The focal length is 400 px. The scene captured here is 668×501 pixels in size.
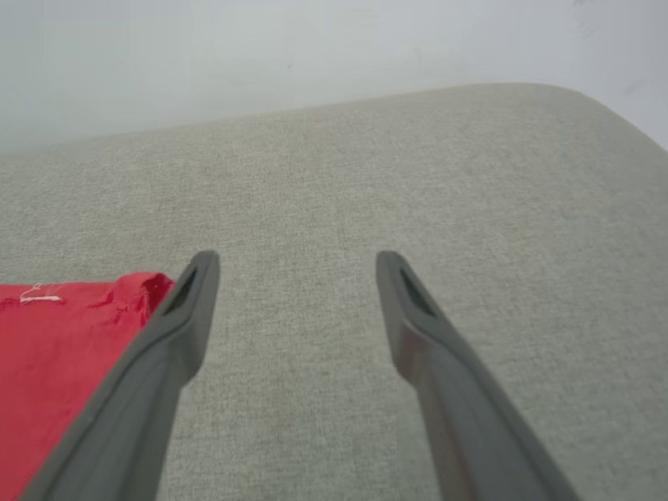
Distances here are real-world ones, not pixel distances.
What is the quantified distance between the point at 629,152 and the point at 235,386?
1.028ft

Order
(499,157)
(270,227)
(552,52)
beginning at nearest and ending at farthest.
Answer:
(270,227)
(499,157)
(552,52)

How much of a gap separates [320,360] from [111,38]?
45.7 centimetres

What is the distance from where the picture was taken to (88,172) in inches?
11.83

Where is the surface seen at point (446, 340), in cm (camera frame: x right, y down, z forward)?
(2.2, 1.8, 8.0)

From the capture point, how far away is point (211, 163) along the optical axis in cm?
29.6

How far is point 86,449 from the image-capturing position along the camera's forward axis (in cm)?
5.5

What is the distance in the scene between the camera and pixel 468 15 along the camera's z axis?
0.470 m

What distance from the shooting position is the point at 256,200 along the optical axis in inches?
10.19

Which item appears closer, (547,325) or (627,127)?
(547,325)

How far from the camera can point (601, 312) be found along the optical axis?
202 millimetres

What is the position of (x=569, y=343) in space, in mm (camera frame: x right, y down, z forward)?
(108, 43, 192)

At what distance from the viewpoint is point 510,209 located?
24.9 centimetres

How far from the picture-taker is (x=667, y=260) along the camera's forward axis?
8.81 inches

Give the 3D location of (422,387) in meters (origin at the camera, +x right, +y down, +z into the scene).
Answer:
(0.017, 0.027, 0.080)

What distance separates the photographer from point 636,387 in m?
0.178

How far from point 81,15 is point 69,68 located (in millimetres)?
67

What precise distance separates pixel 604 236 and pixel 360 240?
0.448 feet

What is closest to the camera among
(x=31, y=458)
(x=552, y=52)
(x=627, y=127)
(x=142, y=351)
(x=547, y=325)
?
(x=142, y=351)

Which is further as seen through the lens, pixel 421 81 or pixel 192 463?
pixel 421 81

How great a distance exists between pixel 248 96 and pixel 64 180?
271 millimetres

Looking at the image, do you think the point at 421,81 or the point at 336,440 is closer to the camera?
the point at 336,440

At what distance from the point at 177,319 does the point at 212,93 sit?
0.479 metres
